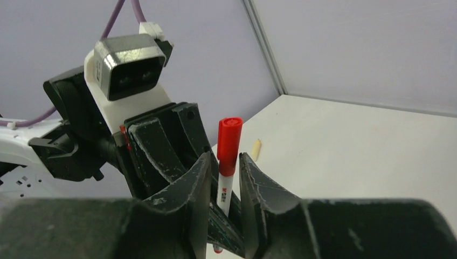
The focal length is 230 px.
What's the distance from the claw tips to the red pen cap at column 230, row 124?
around 3 cm
